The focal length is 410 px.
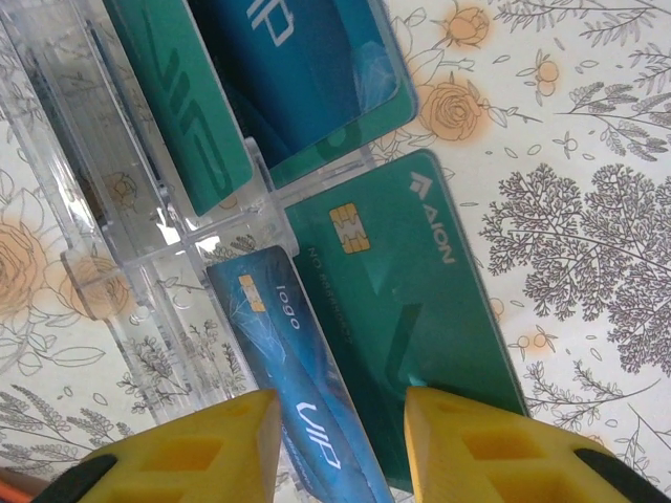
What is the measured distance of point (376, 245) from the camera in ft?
0.29

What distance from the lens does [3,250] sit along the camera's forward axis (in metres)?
0.16

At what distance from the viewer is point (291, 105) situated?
0.09 metres

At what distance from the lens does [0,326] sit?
0.545ft

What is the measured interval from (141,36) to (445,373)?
11.0cm

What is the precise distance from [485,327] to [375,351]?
3.1 centimetres

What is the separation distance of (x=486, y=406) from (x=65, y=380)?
0.17 m

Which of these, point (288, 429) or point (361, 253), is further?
point (288, 429)

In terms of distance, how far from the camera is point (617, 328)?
20.9 cm

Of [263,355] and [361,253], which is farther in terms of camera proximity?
[263,355]

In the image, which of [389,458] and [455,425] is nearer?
[455,425]

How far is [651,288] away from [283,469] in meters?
0.21

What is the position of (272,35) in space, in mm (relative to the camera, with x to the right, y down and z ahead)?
(-14, -45, 84)

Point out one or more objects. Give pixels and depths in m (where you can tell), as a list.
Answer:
- blue card (288,357): 0.107 m
- clear rack (115,210)
- green card (409,283): 0.086 m

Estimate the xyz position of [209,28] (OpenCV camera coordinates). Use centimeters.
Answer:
(-3.0, -5.2, 9.5)

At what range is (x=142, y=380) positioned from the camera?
0.18m

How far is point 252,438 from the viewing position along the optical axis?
0.07 meters

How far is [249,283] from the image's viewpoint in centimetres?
10.8
